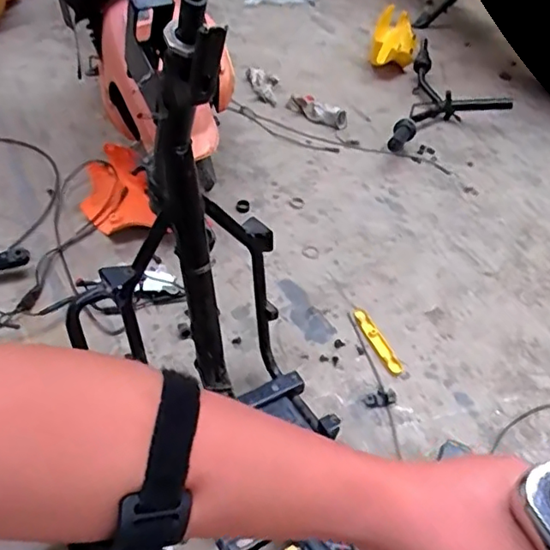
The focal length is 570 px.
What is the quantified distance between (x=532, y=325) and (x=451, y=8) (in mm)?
1420

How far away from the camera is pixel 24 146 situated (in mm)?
1316

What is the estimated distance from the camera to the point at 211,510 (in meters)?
0.280

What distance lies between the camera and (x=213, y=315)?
2.643 feet

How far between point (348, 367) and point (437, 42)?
1.391m

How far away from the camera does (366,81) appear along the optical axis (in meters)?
1.683

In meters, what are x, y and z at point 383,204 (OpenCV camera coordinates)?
(0.250, -0.163, 1.320)

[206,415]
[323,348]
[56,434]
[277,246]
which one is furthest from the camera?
[277,246]

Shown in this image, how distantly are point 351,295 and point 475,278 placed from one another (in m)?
0.265

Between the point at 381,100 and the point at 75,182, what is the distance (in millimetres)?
868

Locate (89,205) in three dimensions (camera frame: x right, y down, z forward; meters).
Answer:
(-0.388, -0.146, 1.197)

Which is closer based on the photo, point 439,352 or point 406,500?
point 406,500

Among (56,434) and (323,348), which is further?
(323,348)

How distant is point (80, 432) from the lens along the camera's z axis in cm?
25.4

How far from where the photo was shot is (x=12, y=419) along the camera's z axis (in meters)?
0.243

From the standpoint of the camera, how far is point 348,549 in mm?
721

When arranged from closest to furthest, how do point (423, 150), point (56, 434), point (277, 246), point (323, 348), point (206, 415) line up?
point (56, 434) → point (206, 415) → point (323, 348) → point (277, 246) → point (423, 150)

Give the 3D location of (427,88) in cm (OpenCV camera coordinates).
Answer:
(44.8, -54.5, 167.4)

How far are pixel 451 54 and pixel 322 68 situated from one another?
17.52 inches

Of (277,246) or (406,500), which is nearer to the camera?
(406,500)

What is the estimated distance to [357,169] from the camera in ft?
4.614

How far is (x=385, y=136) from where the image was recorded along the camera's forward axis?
151.7cm

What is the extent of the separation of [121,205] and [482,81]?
1.160 m
